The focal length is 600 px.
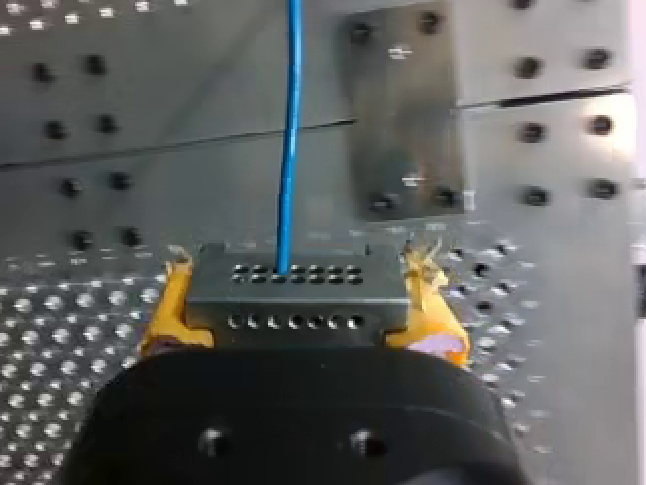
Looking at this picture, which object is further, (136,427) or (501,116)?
(501,116)

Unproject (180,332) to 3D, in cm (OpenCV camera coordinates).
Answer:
(-2.8, 1.8, 11.7)

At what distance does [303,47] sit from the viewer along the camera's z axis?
0.299 meters

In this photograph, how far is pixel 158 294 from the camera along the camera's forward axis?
0.338 meters

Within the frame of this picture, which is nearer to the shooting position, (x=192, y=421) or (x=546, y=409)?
(x=192, y=421)

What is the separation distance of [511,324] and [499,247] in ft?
0.134

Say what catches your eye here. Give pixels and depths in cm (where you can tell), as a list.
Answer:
- blue cable (287, 130)
- dark grey connector (293, 289): 11.9 cm

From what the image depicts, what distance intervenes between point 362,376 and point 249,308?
0.040 meters

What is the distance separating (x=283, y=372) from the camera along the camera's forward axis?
82 mm

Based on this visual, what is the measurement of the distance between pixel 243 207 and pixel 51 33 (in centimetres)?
13.5

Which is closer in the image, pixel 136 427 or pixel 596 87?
pixel 136 427

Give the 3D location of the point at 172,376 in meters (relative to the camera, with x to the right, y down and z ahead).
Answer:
(-0.021, 0.018, 0.082)

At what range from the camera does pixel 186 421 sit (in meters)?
0.074

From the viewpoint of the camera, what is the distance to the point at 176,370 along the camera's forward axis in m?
0.083

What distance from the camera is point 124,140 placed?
0.321 meters

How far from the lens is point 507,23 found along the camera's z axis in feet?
0.938

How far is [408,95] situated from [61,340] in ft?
0.794

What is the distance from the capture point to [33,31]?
314 mm
